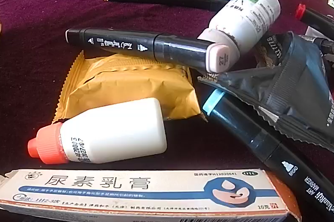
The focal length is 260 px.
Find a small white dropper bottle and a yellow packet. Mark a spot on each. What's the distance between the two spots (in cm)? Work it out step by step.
Small white dropper bottle: pixel (102, 130), depth ~ 11.3 cm
Yellow packet: pixel (128, 89), depth ~ 12.6 cm
Offset in the image plane ~ 2.3 cm
Depth offset = 12.6 - 11.3 = 1.3 cm
Total distance = sqrt(offset in the image plane**2 + depth offset**2) = sqrt(2.3**2 + 1.3**2) = 2.6 cm
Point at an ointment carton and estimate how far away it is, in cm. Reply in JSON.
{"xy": [136, 198], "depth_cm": 9.0}
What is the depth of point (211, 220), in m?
0.083
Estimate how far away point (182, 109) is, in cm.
12.5
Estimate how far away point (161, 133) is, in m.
0.113
